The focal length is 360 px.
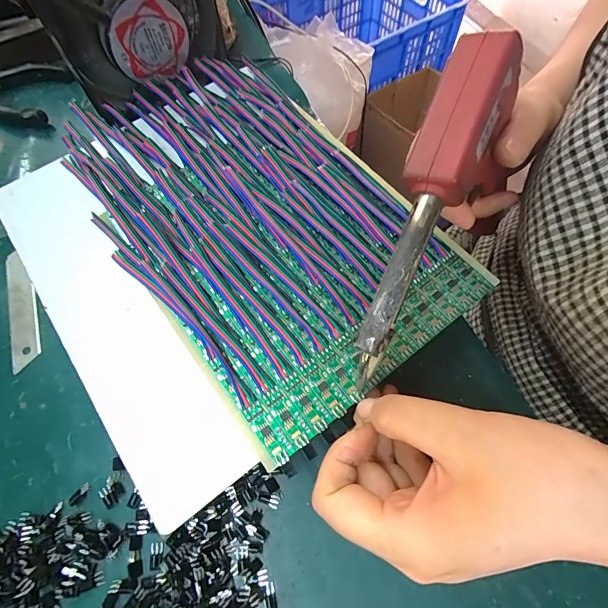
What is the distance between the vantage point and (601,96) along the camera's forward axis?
0.576ft

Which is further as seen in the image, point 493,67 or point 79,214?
point 79,214

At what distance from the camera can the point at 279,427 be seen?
0.182 meters

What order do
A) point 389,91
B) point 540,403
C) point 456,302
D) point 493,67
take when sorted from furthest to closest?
1. point 389,91
2. point 540,403
3. point 456,302
4. point 493,67

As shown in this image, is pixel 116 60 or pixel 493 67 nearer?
pixel 493 67

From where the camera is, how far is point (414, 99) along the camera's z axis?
109.6 cm

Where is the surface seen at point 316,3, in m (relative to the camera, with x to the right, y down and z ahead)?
(0.041, -0.971, 1.169)

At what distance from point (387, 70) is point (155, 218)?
105.1cm

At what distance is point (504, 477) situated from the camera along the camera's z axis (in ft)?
0.417

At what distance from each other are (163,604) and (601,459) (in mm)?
203

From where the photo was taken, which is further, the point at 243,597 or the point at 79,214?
the point at 79,214

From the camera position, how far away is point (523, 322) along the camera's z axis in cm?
27.1

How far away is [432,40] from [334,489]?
4.218ft

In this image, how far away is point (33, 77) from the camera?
0.342 meters

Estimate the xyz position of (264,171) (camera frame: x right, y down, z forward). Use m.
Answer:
(-0.027, -0.089, 0.245)

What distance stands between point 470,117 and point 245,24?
341 mm

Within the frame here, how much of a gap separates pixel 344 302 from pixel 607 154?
0.146m

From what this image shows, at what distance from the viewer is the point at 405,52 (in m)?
1.021

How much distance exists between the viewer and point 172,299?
212 mm

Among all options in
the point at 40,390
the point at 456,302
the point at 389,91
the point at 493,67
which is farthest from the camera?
the point at 389,91

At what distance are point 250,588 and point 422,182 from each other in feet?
0.709

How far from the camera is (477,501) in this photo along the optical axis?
0.418 ft

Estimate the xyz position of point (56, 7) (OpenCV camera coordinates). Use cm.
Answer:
(-16.0, -19.2, 23.4)
